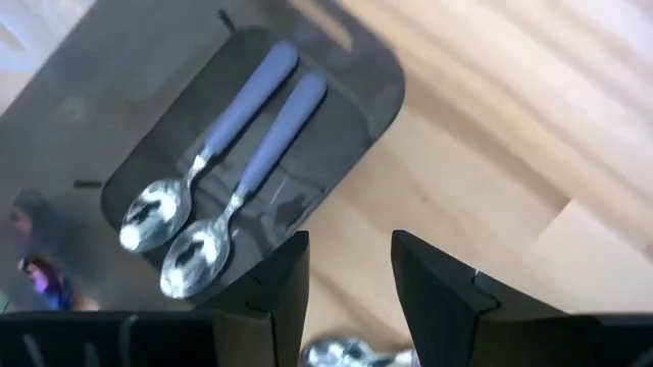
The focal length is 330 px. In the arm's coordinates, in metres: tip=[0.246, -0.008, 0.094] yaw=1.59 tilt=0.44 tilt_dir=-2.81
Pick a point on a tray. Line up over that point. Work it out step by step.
Tray: pixel (267, 211)
Going straight down, the gripper lands at: (362, 223)
Error right in the image ≈ -0.062 m
Error up in the image ≈ 0.007 m
Image right, in the arm's axes = (cos(yaw), sin(yaw)) = (cos(1.59), sin(1.59)) = (-0.019, 1.000)
Image up, in the arm's axes = (-sin(yaw), cos(yaw)) = (-1.000, -0.019)
Move = error right · image right + error up · image up = -0.062 · (-0.019, 1.000) + 0.007 · (-1.000, -0.019) = (-0.006, -0.062) m
New position = tip + move = (0.246, -0.008) + (-0.006, -0.062) = (0.240, -0.070) m
Distance to move = √((-0.006)² + (-0.062)²) = 0.062 m
Lined up to begin with (within 0.02 m)? 0.062 ≥ 0.02, so no
